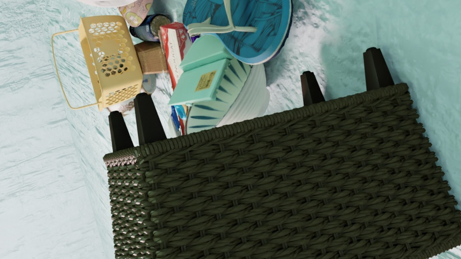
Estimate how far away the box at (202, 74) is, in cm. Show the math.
Opposite edges: (212, 35), (179, 105)
Physical span across the view ≈ 12.5 cm
Apparent span = √((212 - 179)² + (105 - 35)²) = 77 px
Focal length ≈ 480 px
Depth = focal length · physical span / apparent span = 480 · 12.5 / 77 = 77.9 cm
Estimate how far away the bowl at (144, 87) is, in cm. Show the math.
Opposite edges: (146, 54), (112, 111)
Physical span across the view ≈ 16.0 cm
Apparent span = √((146 - 112)² + (111 - 54)²) = 66 px
Depth = focal length · physical span / apparent span = 480 · 16.0 / 66 = 116.4 cm
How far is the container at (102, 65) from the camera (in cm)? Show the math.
Opposite edges: (81, 18), (110, 106)
Physical span across the view ≈ 20.0 cm
Apparent span = √((110 - 81)² + (106 - 18)²) = 93 px
Depth = focal length · physical span / apparent span = 480 · 20.0 / 93 = 103.2 cm
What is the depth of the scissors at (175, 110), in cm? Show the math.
Opposite edges: (170, 76), (179, 135)
Physical span across the view ≈ 12.2 cm
Apparent span = √((179 - 170)² + (135 - 76)²) = 60 px
Depth = focal length · physical span / apparent span = 480 · 12.2 / 60 = 97.6 cm
